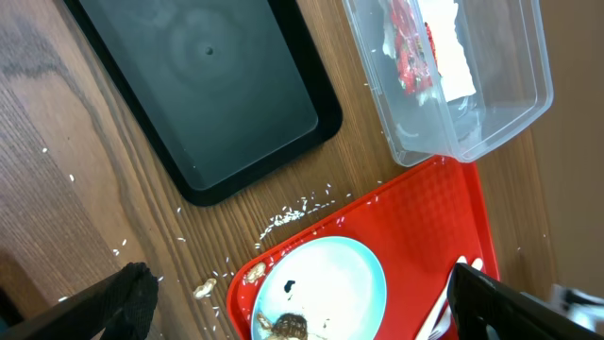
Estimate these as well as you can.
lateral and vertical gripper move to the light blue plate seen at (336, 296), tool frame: right by 4.4 cm, down by 24.5 cm
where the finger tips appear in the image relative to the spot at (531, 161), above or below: below
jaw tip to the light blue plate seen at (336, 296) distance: 32.6 cm
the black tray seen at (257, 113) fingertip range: 26.7 cm
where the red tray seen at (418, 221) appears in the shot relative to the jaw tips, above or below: above
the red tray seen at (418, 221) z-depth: 44.8 cm
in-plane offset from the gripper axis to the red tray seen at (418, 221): right by 17.0 cm, down by 19.2 cm
